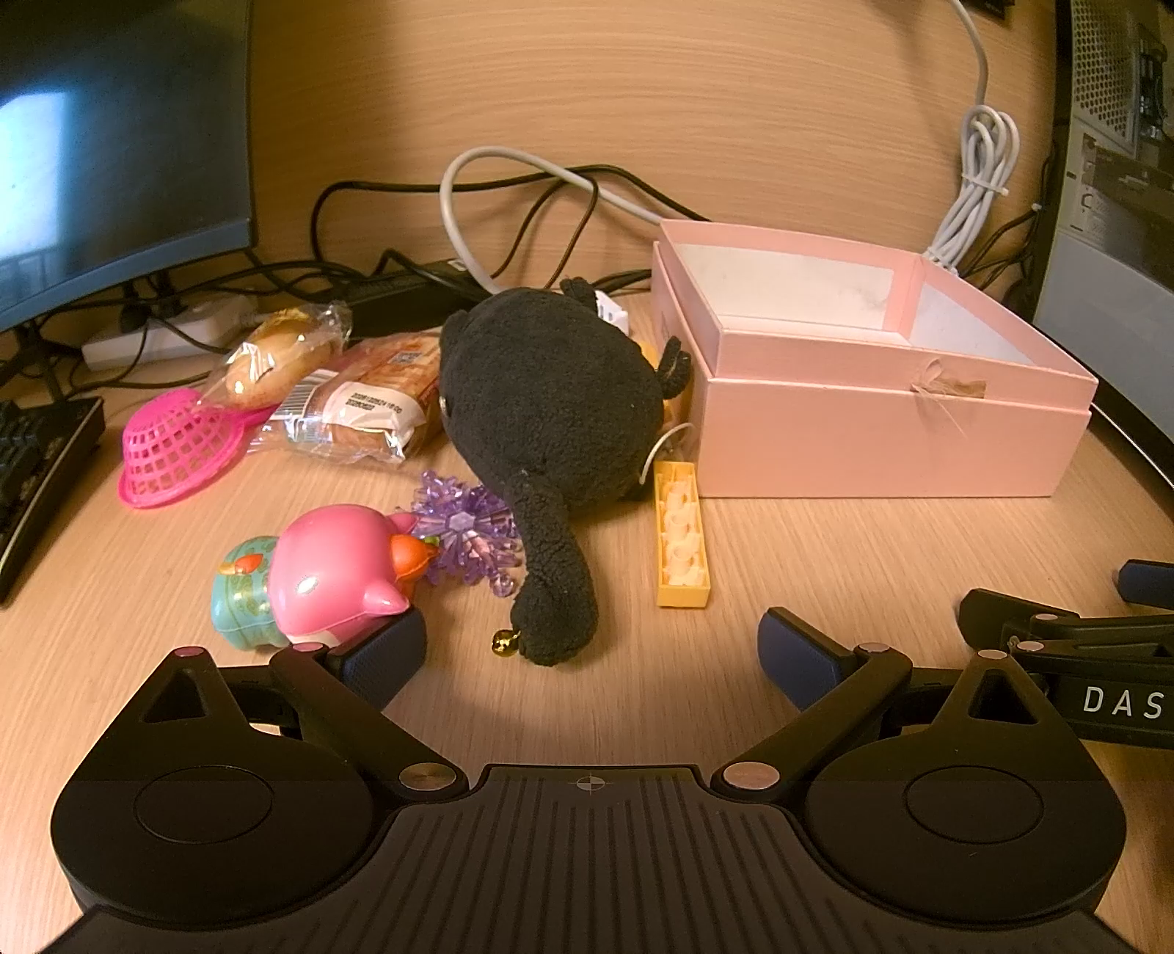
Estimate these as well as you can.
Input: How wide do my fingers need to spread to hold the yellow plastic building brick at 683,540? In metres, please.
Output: The yellow plastic building brick at 683,540: about 0.016 metres.
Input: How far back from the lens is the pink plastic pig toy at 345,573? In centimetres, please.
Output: I'd say 12.7 centimetres.
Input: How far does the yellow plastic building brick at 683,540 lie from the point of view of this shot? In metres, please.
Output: That's 0.176 metres.
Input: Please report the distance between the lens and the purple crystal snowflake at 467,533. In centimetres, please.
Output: Roughly 18.4 centimetres from the viewpoint.
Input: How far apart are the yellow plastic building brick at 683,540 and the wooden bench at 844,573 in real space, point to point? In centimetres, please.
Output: 6.2 centimetres
